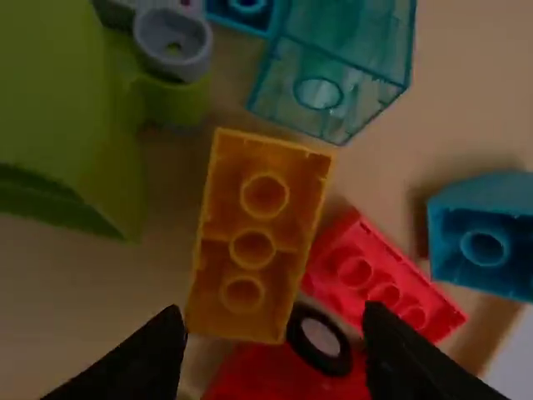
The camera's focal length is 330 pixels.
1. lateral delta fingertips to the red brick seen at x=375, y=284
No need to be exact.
Maybe 4 centimeters to the right.
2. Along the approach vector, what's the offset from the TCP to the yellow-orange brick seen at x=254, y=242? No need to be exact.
The yellow-orange brick seen at x=254, y=242: 1 centimeter.
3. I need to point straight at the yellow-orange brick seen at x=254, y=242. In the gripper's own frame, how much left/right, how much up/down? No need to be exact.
It's 1 centimeter to the left and 2 centimeters up.
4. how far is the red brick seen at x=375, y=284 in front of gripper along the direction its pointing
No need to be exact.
About 2 centimeters, forward only.
